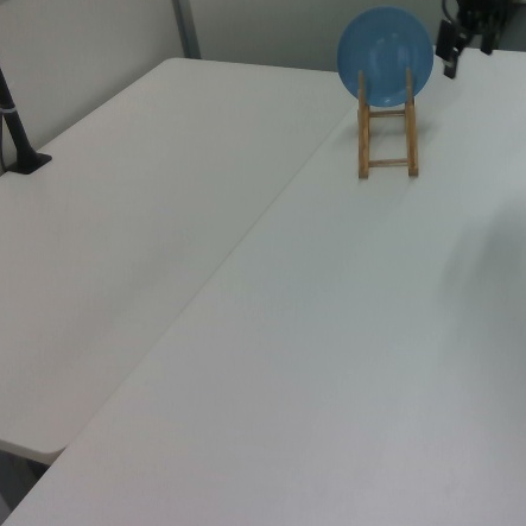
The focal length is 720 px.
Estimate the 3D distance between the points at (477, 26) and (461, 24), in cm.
2.8
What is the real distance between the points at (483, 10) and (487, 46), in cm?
13.0
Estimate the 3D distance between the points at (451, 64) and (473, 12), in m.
0.089
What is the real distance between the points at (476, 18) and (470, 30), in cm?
1.9
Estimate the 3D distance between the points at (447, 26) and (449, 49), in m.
0.033
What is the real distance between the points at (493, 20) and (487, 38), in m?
0.059
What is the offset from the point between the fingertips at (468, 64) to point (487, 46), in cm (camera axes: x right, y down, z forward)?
3.2, -3.1, 0.9
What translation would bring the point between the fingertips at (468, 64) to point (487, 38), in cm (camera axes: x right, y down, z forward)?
3.1, -4.2, 0.0
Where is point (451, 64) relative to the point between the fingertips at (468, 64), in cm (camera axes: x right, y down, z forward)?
-3.3, 1.2, -5.1
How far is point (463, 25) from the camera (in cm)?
107.7
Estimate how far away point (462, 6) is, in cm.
106.5
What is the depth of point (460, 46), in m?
1.100
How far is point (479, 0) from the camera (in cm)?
104.4
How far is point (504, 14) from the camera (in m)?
1.141
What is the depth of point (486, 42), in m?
1.177
